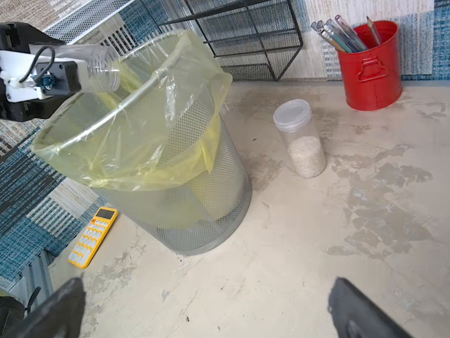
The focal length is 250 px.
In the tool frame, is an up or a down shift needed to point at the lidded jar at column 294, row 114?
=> down
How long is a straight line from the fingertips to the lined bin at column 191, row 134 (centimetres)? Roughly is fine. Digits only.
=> 24
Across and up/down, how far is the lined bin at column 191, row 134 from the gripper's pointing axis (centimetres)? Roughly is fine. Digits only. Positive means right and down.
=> -2, 4
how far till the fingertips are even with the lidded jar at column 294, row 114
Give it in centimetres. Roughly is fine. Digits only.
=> 30
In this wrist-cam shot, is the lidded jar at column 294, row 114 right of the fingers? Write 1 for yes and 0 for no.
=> 1
